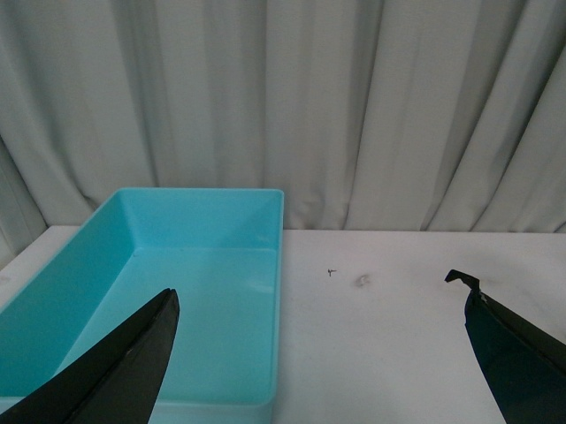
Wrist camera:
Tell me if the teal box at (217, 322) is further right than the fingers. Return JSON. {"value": false}
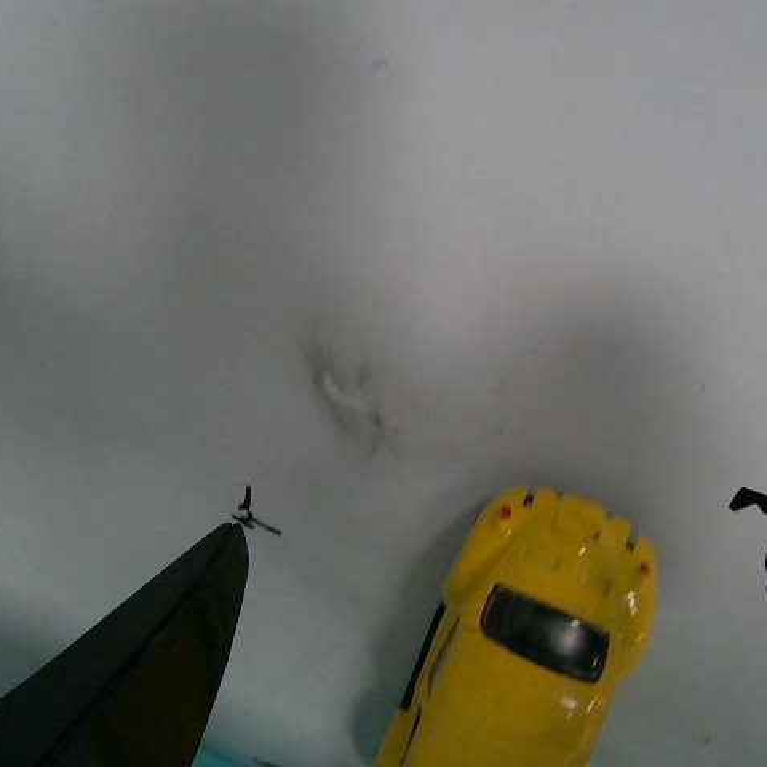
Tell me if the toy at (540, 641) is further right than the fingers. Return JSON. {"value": true}
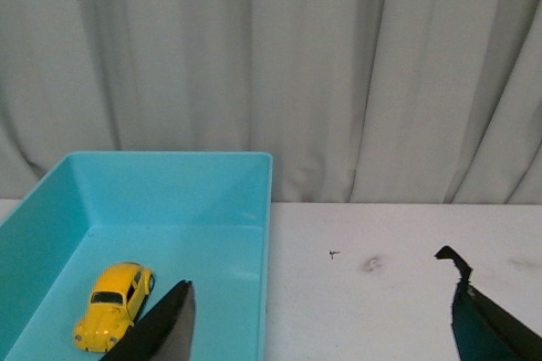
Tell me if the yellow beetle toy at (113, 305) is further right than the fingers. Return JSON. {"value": false}
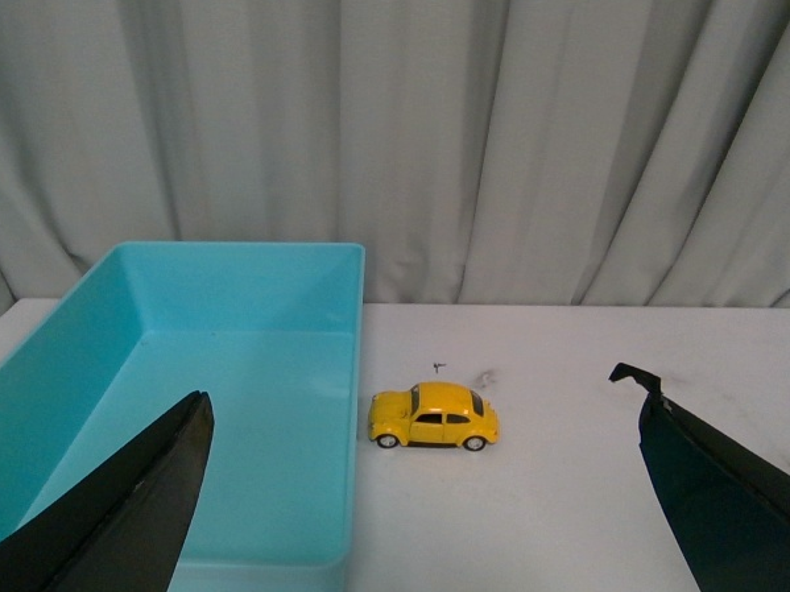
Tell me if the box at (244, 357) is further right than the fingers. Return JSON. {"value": false}
